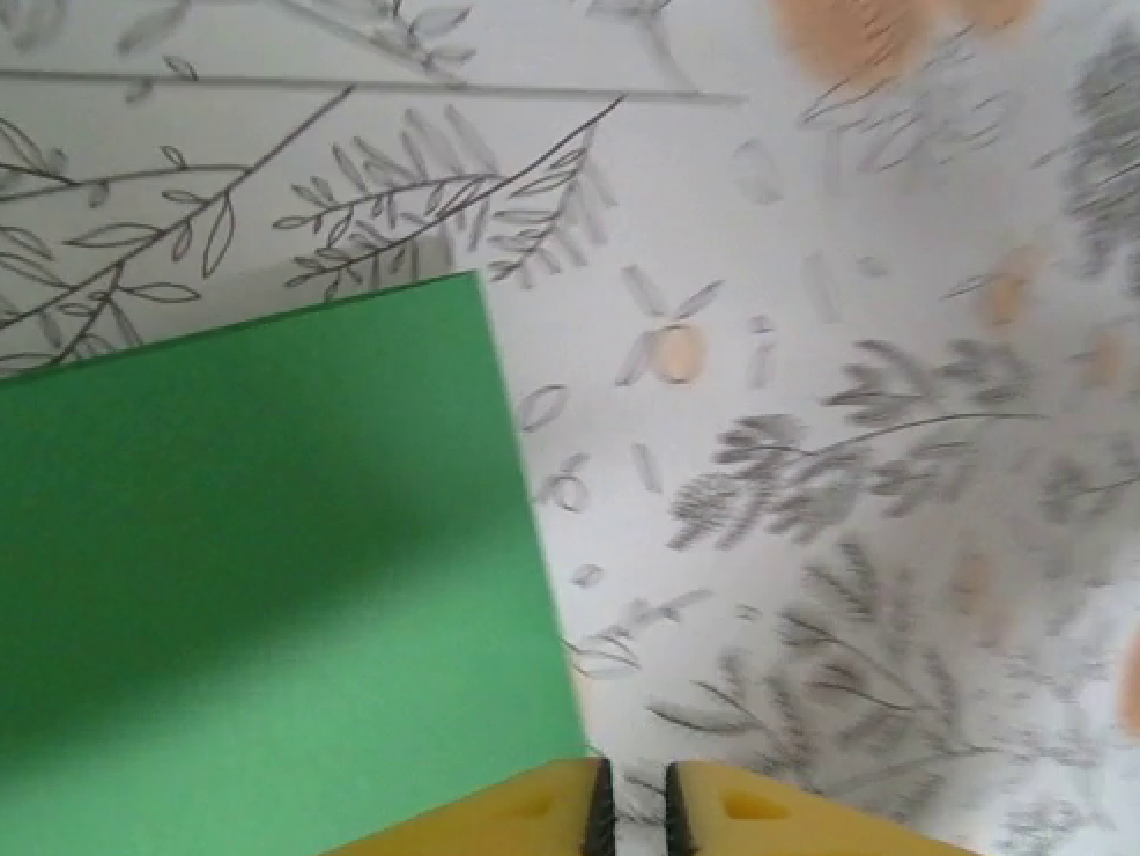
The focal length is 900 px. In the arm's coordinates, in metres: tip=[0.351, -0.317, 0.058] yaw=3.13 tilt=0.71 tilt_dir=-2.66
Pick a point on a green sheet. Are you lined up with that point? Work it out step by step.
Green sheet: at (211, 598)
Going straight down, the gripper lands at: (455, 682)
Offset right in the picture ≈ -0.031 m
Offset up in the picture ≈ 0.018 m
Picture right, in the arm's axes = (cos(yaw), sin(yaw)) = (cos(3.13), sin(3.13)) = (-1.000, 0.012)
Picture up, in the arm's axes = (-sin(yaw), cos(yaw)) = (-0.012, -1.000)
Move = offset right * picture right + offset up * picture up = -0.031 * (-1.000, 0.012) + 0.018 * (-0.012, -1.000) = (0.031, -0.018) m
Goal = tip + move = (0.351, -0.317) + (0.031, -0.018) = (0.382, -0.335) m
Distance to move = sqrt(0.031^2 + (-0.018)^2) = 0.036 m
Lined up (within 0.02 m)? 0.036 >= 0.02, so no
